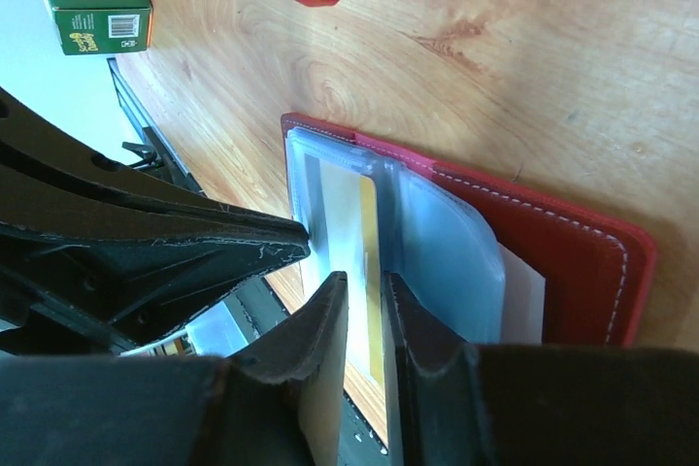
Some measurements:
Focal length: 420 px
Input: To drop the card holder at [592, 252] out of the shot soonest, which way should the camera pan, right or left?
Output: Left.
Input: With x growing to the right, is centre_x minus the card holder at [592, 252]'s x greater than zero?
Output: No.
